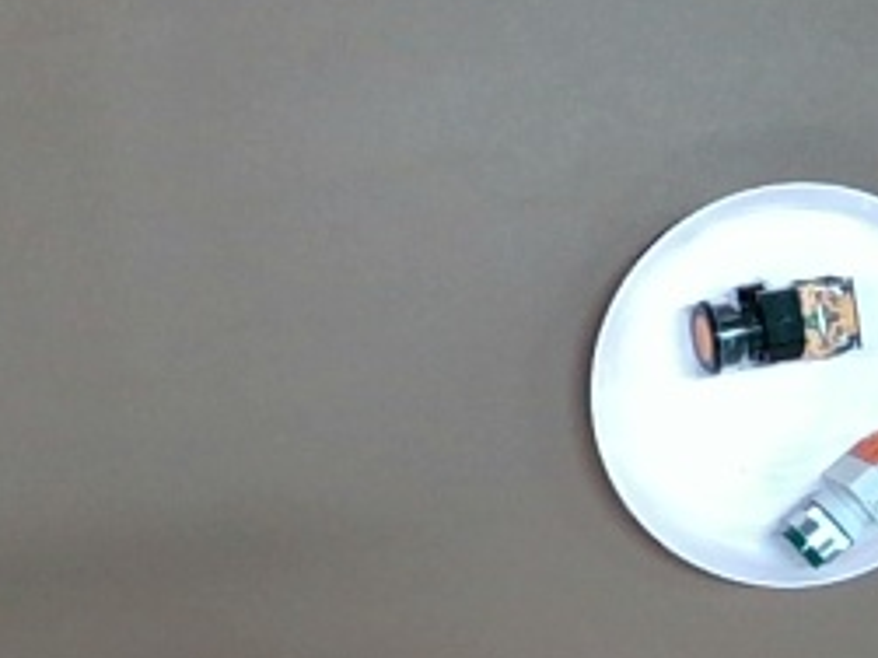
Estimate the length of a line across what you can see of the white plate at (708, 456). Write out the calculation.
Physical size ~ 18.5 cm
Edge pixels: (795, 183), (795, 586)
Apparent size = 586 - 183 = 403 px
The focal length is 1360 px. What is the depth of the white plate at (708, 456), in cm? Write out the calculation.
Distance from the camera = focal length * physical size / apparent size = 1360 * 18.5 / 403 = 62.4 cm
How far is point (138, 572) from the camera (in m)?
0.657
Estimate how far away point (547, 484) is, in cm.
64.4
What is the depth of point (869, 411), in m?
0.629
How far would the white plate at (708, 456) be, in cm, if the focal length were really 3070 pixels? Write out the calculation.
Distance from the camera = focal length * physical size / apparent size = 3070 * 18.5 / 403 = 140.9 cm
